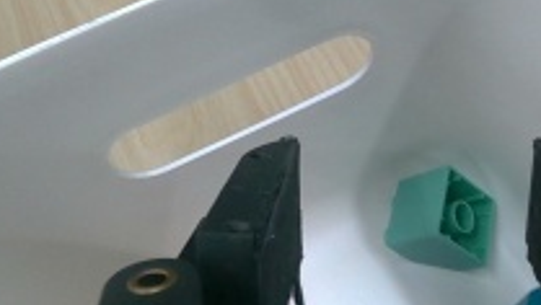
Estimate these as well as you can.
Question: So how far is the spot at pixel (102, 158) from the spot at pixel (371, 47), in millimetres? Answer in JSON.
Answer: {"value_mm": 83}

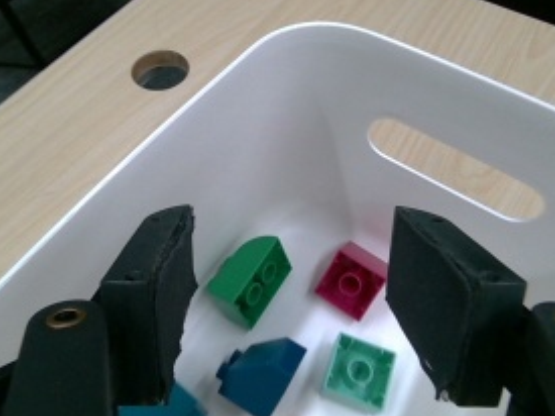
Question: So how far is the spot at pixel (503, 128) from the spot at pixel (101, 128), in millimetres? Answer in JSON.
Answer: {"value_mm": 283}

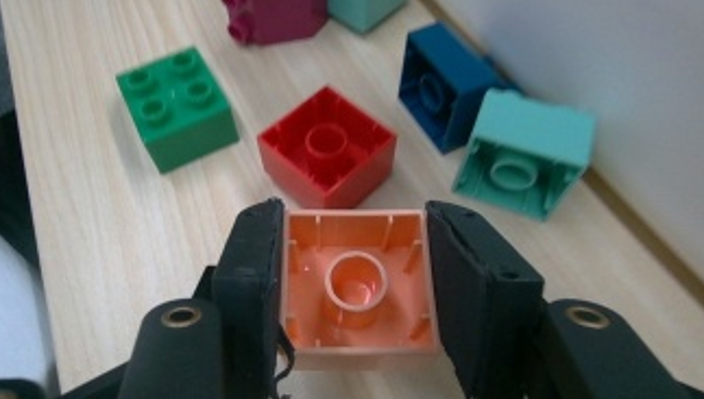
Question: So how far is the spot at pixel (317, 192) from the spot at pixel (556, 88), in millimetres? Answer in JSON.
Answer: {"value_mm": 84}

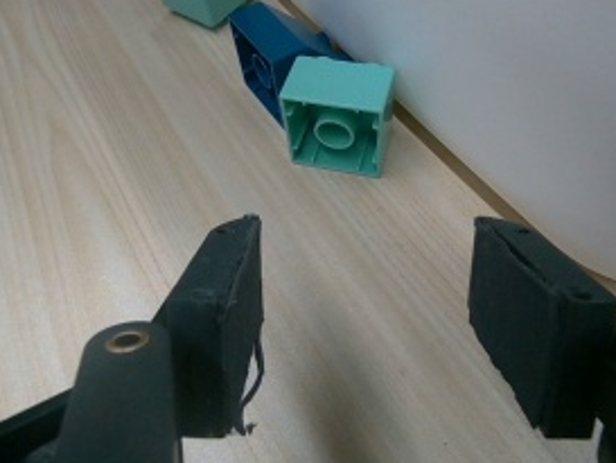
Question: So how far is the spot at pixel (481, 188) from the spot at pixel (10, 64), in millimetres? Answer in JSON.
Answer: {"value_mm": 203}

